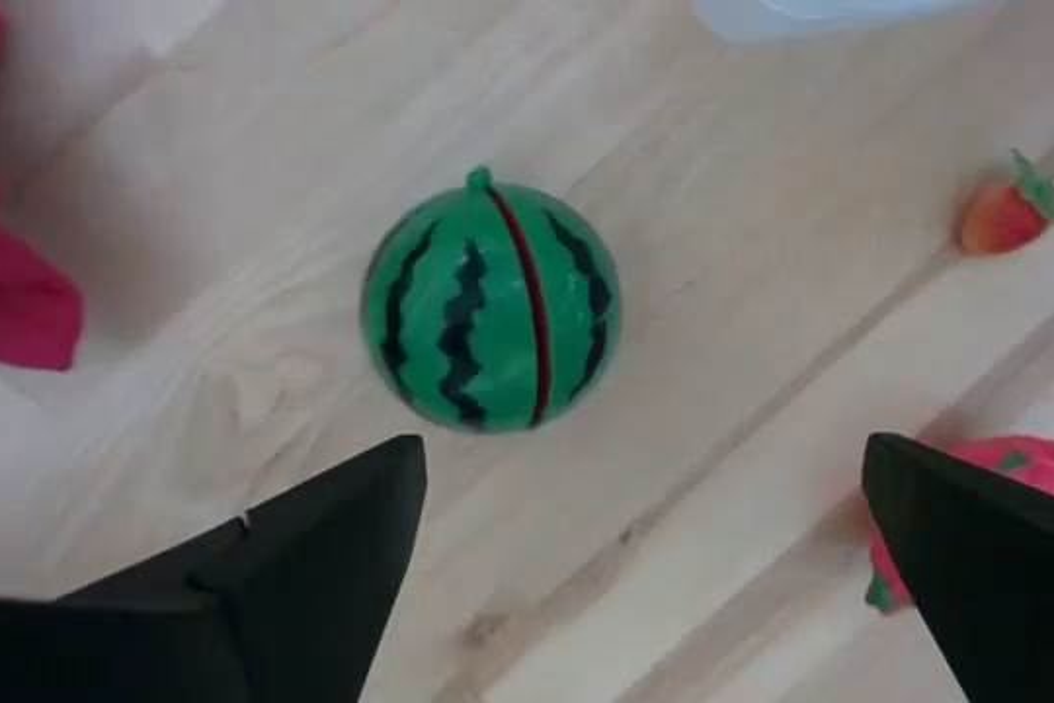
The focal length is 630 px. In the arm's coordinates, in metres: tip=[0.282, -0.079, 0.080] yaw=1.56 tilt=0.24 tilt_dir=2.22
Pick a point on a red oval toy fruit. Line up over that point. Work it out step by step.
Red oval toy fruit: pixel (1031, 459)
Going straight down, the gripper lands at: (571, 364)
Gap right in the image ~ 0.134 m
Gap up in the image ~ -0.028 m
Image right, in the arm's axes = (cos(yaw), sin(yaw)) = (cos(1.56), sin(1.56)) = (0.011, 1.000)
Image up, in the arm's axes = (-sin(yaw), cos(yaw)) = (-1.000, 0.011)
Move = gap right * image right + gap up * image up = 0.134 * (0.011, 1.000) + (-0.028) * (-1.000, 0.011) = (0.029, 0.134) m
Target = tip + move = (0.282, -0.079) + (0.029, 0.134) = (0.311, 0.055) m
Distance to move = sqrt(0.029**2 + 0.134**2) = 0.137 m
Lined up already (within 0.02 m)? 0.137 >= 0.02, so no
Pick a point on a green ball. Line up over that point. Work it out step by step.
Green ball: pixel (490, 293)
Going straight down, the gripper lands at: (571, 364)
Gap right in the image ~ -0.025 m
Gap up in the image ~ 0.028 m
Image right, in the arm's axes = (cos(yaw), sin(yaw)) = (cos(1.56), sin(1.56)) = (0.011, 1.000)
Image up, in the arm's axes = (-sin(yaw), cos(yaw)) = (-1.000, 0.011)
Move = gap right * image right + gap up * image up = -0.025 * (0.011, 1.000) + 0.028 * (-1.000, 0.011) = (-0.028, -0.025) m
Target = tip + move = (0.282, -0.079) + (-0.028, -0.025) = (0.254, -0.104) m
Distance to move = sqrt((-0.028)**2 + (-0.025)**2) = 0.038 m
Lined up already (within 0.02 m)? 0.038 >= 0.02, so no
